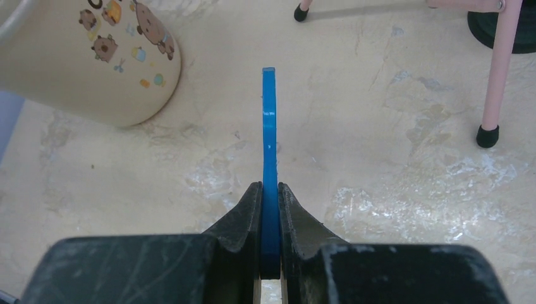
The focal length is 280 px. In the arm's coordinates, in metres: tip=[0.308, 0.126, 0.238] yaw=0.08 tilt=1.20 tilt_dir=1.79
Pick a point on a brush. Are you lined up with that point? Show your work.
Brush: pixel (270, 152)
Spot straight below the gripper: (331, 235)
Error right in the picture ≈ 0.002 m
Error up in the picture ≈ 0.027 m
Picture right, in the arm's axes = (cos(yaw), sin(yaw)) = (cos(0.08), sin(0.08)) = (0.997, 0.080)
Picture up, in the arm's axes = (-sin(yaw), cos(yaw)) = (-0.080, 0.997)
Move = error right × picture right + error up × picture up = 0.002 × (0.997, 0.080) + 0.027 × (-0.080, 0.997) = (0.000, 0.027) m
Target = tip + move = (0.308, 0.126) + (0.000, 0.027) = (0.308, 0.153) m
Distance to move = √(0.000² + 0.027²) = 0.027 m
Lined up (within 0.02 m)? 0.027 ≥ 0.02, so no
